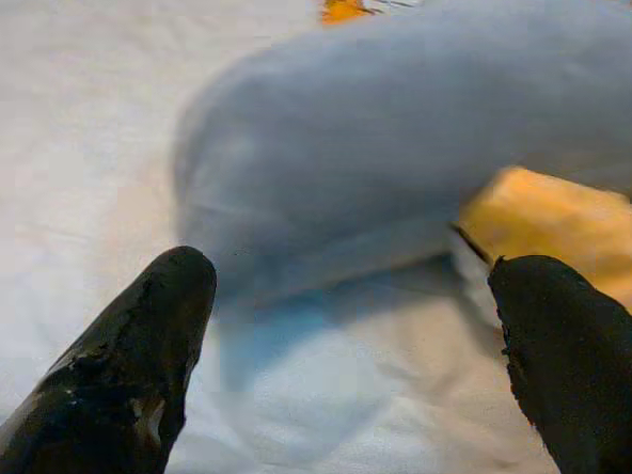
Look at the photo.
The range from the camera to the spot at pixel column 299, row 217 is 9.3 in.
The spot at pixel column 465, row 90 has a depth from the camera of 9.8 in.
By my estimate, the spot at pixel column 144, row 239 is 14.5 in from the camera.
From where the picture was taken, the spot at pixel column 431, row 425 is about 11.6 in away.
